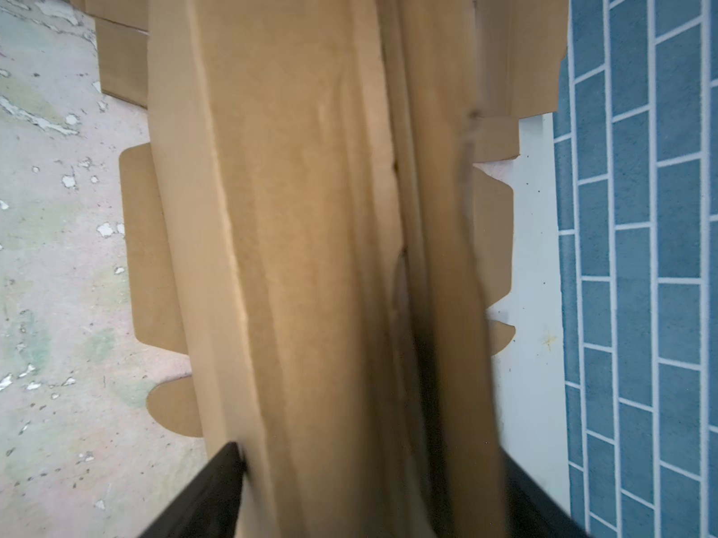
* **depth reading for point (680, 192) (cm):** 34.6
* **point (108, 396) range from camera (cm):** 18.7
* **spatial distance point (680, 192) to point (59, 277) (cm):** 56.6
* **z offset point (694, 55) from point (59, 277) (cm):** 15.3
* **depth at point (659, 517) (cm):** 38.5
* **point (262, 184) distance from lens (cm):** 6.8
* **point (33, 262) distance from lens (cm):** 17.2
